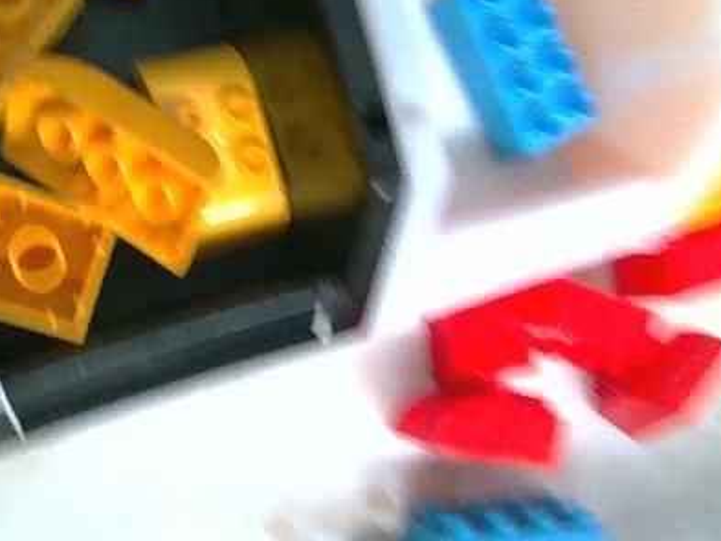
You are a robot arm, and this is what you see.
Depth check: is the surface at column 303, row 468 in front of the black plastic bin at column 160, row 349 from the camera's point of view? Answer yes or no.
no
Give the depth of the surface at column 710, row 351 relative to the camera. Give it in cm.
approx. 26.1 centimetres
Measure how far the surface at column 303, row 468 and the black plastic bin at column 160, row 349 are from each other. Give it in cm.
approx. 8.3 centimetres
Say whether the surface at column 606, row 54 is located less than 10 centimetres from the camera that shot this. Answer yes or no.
no
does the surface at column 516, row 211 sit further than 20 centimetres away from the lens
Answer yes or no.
yes
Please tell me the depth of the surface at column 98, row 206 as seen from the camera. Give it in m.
approx. 0.198 metres
